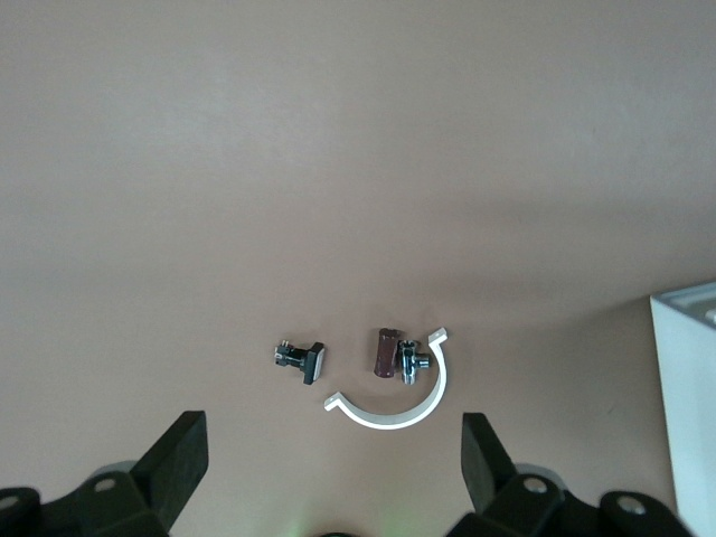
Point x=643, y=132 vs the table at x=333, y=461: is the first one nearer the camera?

Yes.

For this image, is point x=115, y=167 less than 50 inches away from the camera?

Yes.

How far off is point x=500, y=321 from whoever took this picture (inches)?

23.0

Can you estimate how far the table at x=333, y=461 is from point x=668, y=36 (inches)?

27.4

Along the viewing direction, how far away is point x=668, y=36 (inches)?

19.2

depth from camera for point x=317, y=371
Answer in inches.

23.4

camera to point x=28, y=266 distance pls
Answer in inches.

23.4

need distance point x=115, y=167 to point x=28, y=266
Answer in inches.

7.8

